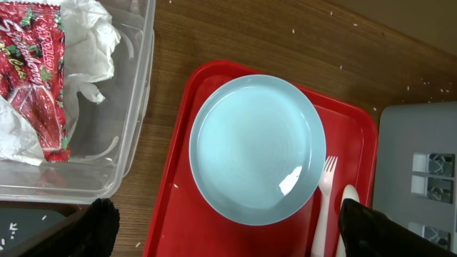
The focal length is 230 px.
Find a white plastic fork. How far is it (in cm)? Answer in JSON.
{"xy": [325, 182], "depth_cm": 32.9}
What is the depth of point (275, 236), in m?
0.31
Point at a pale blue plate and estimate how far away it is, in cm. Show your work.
Pixel: (258, 142)
Edges: (257, 75), (257, 225)
Apparent size = 225 - 75 = 150 px
True size ≈ 18.6 cm
Depth = focal length · true size / apparent size = 230 · 18.6 / 150 = 28.5 cm
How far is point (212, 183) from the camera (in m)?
0.28
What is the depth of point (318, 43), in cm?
34.6
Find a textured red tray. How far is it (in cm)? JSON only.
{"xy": [191, 232], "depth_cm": 27.6}
